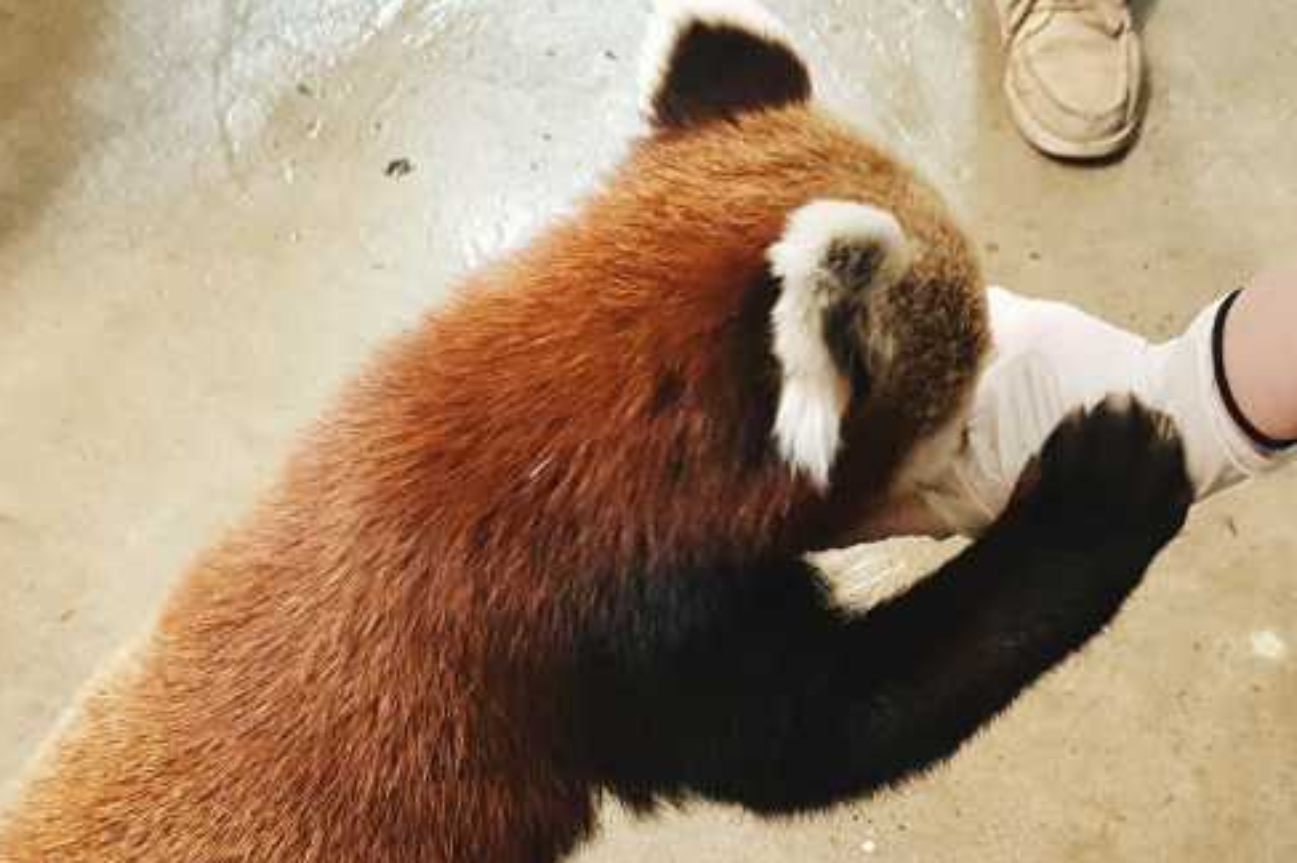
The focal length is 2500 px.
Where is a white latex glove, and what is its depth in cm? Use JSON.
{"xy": [1063, 384], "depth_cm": 104.4}
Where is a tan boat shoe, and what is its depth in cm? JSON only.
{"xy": [1071, 57], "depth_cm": 156.7}
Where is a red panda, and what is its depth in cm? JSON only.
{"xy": [296, 843], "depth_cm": 91.2}
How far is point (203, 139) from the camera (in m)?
1.55
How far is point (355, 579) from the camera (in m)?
0.92
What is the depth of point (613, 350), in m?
0.92
